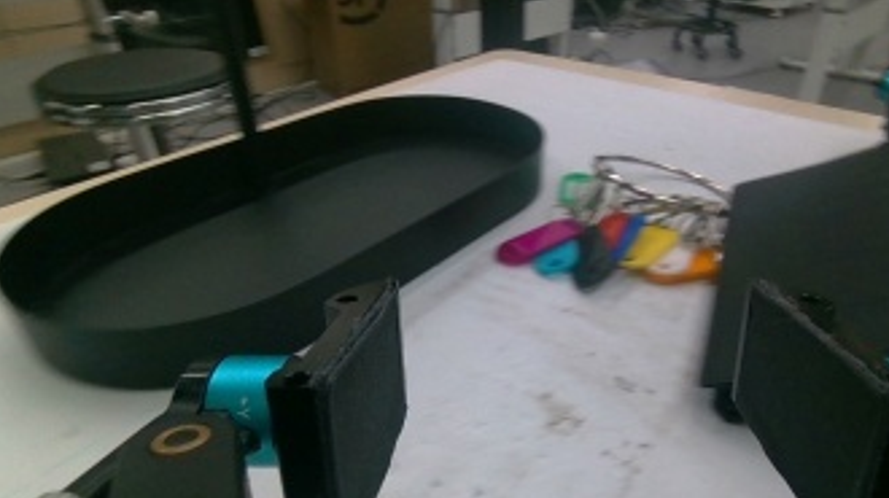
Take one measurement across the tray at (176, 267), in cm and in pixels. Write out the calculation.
Actual size ~ 24.8 cm
Opposite edges: (22, 323), (540, 156)
Size in pixels = sqrt((540 - 22)**2 + (323 - 156)**2) = 544 px
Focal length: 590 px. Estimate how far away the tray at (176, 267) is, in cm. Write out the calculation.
Depth = focal length * actual size / size in pixels = 590 * 24.8 / 544 = 26.9 cm
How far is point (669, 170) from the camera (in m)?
0.394
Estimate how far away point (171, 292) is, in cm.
27.4
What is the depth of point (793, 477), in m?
0.092
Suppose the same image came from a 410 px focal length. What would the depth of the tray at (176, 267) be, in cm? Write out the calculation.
Depth = focal length * actual size / size in pixels = 410 * 24.8 / 544 = 18.7 cm
